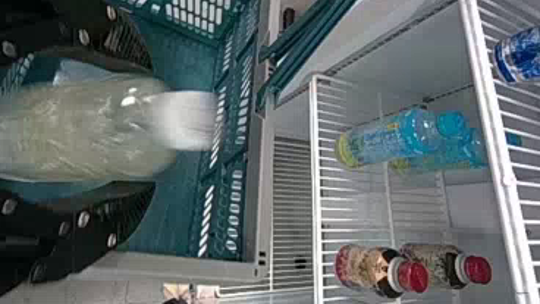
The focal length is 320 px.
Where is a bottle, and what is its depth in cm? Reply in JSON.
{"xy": [374, 270], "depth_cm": 43.6}
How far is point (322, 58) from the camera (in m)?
0.55
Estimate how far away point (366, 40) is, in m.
0.49
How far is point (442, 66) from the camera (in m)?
0.56
